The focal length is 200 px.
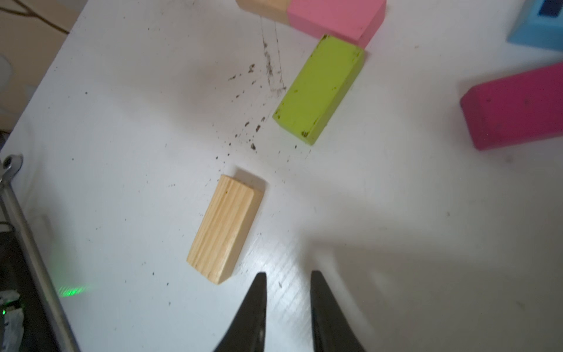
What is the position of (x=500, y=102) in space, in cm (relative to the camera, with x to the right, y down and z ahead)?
(10.2, -3.1, 9.3)

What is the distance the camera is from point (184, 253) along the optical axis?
149 mm

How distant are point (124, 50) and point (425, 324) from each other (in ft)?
1.14

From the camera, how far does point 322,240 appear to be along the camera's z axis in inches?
4.75

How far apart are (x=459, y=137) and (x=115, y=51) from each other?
1.108 feet

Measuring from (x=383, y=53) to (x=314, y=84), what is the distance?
1.95 inches

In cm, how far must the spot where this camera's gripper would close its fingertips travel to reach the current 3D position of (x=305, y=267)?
2.9

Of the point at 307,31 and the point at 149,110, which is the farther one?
the point at 149,110

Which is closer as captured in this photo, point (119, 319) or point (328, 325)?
point (328, 325)

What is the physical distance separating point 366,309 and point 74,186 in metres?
0.29

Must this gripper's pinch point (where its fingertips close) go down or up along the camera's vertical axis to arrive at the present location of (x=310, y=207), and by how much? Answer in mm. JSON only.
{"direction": "up", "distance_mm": 30}

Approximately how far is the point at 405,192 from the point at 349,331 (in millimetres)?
76

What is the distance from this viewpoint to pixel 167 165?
0.559 ft

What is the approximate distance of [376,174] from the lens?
0.382 feet

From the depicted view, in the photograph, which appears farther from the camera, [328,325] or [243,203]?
[243,203]

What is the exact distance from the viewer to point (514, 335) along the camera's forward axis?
3.49 inches

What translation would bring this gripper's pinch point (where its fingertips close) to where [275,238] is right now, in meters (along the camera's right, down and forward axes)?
(-0.007, -0.010, 0.034)

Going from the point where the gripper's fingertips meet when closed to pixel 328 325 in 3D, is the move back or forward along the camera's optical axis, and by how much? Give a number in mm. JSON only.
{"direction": "back", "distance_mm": 30}

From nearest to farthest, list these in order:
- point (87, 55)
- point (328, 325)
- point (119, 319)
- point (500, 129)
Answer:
point (328, 325), point (500, 129), point (119, 319), point (87, 55)

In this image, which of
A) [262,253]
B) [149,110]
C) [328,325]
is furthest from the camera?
[149,110]

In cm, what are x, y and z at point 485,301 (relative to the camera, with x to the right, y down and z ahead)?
(9.5, 5.7, 9.3)

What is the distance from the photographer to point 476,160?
103mm

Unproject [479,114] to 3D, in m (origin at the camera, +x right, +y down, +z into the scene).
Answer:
(0.095, -0.026, 0.096)

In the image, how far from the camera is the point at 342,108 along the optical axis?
0.13m

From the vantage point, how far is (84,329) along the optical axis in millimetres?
167

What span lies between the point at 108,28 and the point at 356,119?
0.32 metres

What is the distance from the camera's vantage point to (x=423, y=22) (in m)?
0.12
